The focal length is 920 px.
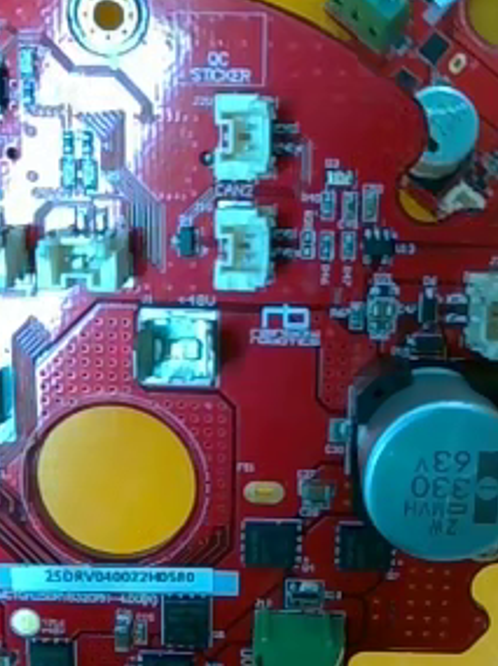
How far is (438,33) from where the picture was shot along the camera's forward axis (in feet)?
0.655

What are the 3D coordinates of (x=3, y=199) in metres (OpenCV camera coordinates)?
(-0.028, -0.015, 0.107)

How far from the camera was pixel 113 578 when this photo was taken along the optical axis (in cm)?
11.4

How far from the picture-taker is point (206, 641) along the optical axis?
0.116m

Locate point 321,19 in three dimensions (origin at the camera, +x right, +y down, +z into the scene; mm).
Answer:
(16, -70, 206)

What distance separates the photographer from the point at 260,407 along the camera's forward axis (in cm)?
11.0

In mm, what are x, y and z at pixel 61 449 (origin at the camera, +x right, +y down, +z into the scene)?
(-43, 27, 212)

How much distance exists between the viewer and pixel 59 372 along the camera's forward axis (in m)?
0.110

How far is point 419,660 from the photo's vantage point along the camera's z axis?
219mm

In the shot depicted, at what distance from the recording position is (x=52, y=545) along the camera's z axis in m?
0.114

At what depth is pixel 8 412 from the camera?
111mm

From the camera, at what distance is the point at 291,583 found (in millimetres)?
114
